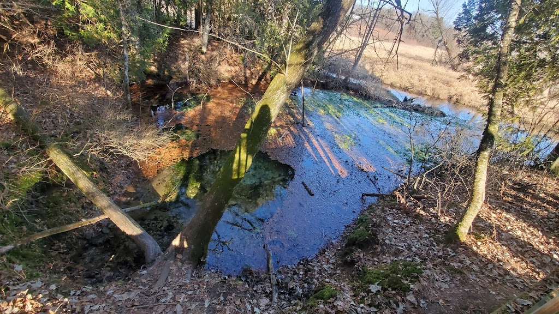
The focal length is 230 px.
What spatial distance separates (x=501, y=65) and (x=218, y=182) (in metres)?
6.11

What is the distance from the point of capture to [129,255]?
18.7ft

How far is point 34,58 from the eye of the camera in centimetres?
854

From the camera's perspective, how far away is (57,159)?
5.79 metres

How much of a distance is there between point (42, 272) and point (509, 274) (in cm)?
930

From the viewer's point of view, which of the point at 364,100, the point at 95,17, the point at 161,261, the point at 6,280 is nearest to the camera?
the point at 6,280

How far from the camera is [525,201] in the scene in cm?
775

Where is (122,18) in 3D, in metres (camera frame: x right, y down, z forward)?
(-6.02, -5.29, 8.87)

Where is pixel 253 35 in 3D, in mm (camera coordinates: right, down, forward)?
(-1644, -7701, 14719)

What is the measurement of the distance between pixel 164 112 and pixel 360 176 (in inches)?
423

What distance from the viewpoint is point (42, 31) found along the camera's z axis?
29.8 ft

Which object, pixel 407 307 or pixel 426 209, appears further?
pixel 426 209

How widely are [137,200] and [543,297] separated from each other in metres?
8.91

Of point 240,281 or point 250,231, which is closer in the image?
point 240,281

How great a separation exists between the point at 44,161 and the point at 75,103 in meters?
3.23

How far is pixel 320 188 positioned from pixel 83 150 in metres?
8.11

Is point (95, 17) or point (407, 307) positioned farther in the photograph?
point (95, 17)

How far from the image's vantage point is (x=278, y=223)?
7.74 m

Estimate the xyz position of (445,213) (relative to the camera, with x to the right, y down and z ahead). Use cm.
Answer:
(520, 177, 729)

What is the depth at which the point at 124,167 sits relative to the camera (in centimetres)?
828

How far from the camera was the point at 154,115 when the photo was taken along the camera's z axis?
1204 centimetres

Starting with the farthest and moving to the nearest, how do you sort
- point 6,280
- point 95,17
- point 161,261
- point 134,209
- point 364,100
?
point 364,100
point 95,17
point 134,209
point 161,261
point 6,280

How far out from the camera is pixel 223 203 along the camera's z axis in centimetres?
491
